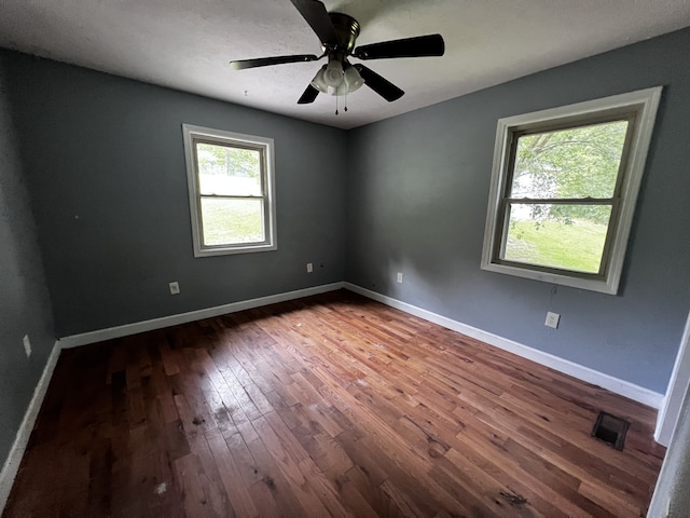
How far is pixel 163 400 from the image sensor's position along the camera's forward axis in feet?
5.75

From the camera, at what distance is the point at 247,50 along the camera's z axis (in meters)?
1.85

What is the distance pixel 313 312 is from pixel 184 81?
262 cm

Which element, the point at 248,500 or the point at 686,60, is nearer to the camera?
the point at 248,500

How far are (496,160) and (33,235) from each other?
12.6 feet

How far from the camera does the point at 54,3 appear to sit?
1427mm

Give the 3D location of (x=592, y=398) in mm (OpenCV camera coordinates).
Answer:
(1730, 976, 1846)

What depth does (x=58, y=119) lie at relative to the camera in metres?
2.09

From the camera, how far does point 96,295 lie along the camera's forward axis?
7.88ft

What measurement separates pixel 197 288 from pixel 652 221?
387cm

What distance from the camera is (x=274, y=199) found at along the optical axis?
3303mm

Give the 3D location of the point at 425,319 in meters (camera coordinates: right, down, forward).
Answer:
(0.94, 0.71, 3.08)

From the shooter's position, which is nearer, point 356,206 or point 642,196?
point 642,196

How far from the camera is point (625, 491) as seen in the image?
123 centimetres

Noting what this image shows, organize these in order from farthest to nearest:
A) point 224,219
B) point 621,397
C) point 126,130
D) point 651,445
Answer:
point 224,219 > point 126,130 > point 621,397 > point 651,445

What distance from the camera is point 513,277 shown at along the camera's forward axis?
7.71 feet

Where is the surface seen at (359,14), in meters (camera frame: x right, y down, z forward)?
(0.08, -1.37, 1.48)

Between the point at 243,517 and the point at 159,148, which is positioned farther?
the point at 159,148

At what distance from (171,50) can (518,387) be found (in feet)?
11.4

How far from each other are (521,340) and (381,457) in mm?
1716

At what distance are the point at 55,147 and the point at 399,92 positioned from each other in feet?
8.89

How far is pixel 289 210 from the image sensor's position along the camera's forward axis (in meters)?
3.47

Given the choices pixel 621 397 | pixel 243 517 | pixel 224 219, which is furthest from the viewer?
pixel 224 219
